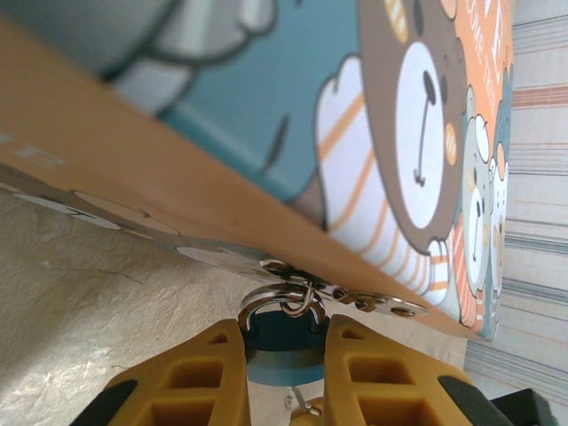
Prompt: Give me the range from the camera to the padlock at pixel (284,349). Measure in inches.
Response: 3.4

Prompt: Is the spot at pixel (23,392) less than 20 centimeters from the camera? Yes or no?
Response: yes

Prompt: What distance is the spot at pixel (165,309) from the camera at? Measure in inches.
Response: 4.6

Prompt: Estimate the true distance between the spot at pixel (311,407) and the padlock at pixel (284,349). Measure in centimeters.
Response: 4.5

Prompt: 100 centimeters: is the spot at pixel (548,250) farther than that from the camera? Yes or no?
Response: no

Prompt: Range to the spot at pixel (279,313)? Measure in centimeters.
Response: 9.2

